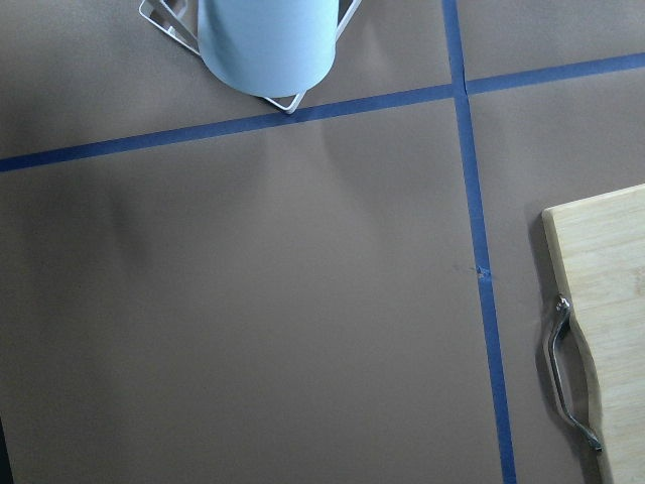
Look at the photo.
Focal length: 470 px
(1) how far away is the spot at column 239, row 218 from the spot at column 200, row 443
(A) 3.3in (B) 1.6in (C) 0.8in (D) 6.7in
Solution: D
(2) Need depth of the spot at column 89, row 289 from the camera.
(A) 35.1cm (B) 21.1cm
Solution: A
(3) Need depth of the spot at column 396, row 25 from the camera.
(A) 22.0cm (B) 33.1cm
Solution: B
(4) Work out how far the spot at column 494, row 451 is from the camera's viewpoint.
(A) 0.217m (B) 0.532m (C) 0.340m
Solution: C
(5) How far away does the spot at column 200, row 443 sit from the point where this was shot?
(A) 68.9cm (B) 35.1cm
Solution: B
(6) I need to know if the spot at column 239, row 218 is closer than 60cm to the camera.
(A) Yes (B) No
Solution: A
